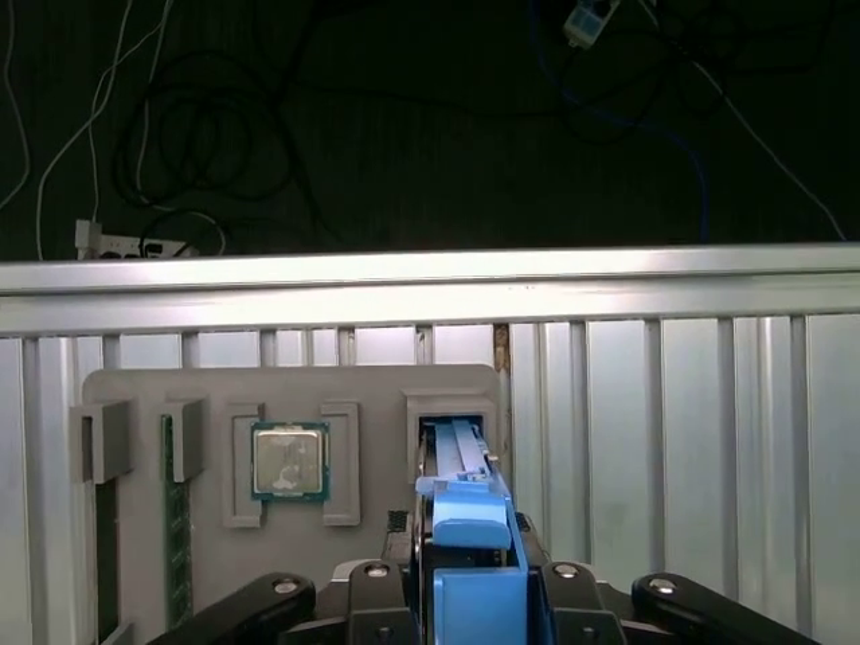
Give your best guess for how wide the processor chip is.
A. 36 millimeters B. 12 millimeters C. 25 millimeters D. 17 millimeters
A
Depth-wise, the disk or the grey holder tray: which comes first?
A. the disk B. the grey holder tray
A
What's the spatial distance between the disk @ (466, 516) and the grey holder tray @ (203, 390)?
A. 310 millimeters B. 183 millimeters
B
